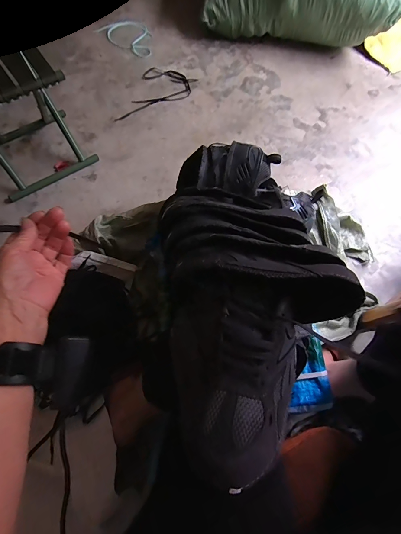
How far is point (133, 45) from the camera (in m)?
1.173
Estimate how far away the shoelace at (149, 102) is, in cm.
107.7
